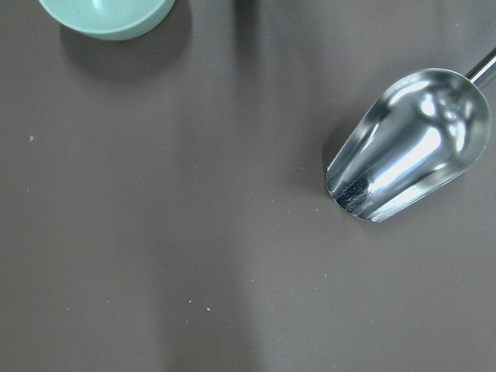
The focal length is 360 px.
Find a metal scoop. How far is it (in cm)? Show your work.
Location: (424, 132)
Edges: (390, 86), (449, 181)
Apparent size = √((449 − 390)² + (181 − 86)²) = 112 px
Physical size ≈ 9.7 cm
Distance from the camera = focal length × physical size / apparent size = 360 × 9.7 / 112 = 31.2 cm
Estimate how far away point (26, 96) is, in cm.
36.4
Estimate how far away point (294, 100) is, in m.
0.351
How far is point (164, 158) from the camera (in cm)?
35.5
